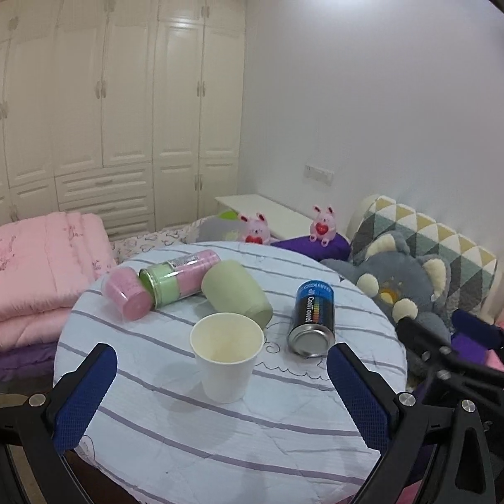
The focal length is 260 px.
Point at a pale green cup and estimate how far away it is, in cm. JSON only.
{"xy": [238, 296], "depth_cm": 35.3}
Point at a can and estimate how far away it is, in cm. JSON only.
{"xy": [312, 318], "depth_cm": 31.1}
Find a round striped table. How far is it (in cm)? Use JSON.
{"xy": [225, 447], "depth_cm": 21.4}
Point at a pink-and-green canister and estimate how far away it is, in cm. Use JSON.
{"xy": [180, 277], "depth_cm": 39.6}
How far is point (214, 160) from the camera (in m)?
2.067
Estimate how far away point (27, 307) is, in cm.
64.9
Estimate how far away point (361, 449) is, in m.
0.194
